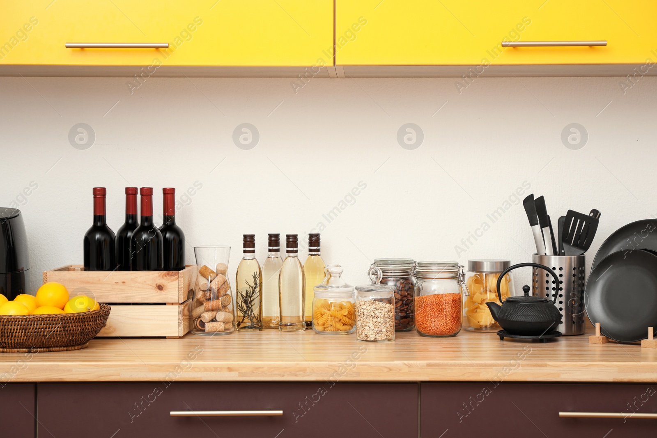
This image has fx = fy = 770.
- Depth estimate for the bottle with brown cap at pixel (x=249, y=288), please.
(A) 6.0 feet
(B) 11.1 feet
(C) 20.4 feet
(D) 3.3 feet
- A
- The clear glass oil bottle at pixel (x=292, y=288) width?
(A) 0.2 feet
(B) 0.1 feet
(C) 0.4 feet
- A
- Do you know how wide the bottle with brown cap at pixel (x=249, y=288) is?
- 0.2 feet
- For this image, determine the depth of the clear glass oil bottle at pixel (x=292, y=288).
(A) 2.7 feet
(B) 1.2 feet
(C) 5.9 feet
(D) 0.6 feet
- C
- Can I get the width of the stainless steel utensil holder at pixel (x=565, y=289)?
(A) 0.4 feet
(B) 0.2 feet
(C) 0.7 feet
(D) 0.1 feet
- A
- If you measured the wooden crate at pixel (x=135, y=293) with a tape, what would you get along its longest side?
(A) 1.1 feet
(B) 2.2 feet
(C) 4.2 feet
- A
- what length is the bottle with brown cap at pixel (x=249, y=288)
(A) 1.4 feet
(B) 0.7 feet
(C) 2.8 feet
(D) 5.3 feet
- B
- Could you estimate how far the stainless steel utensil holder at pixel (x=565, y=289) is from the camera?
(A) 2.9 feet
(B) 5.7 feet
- B
